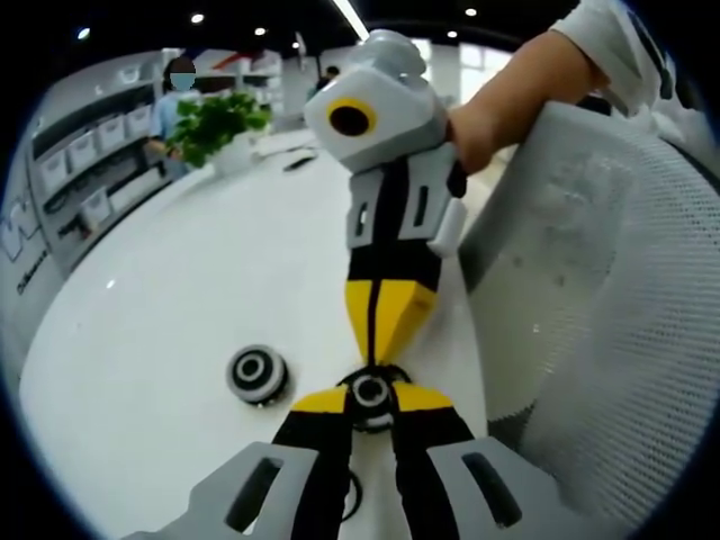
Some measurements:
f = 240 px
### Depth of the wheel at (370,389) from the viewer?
roughly 128 millimeters

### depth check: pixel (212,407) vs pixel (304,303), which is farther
pixel (304,303)

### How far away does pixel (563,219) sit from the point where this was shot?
roughly 140 millimeters

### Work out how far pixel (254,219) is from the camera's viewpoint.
roughly 339 millimeters

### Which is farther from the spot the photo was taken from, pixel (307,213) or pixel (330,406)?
pixel (307,213)

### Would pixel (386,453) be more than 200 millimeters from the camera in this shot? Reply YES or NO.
NO

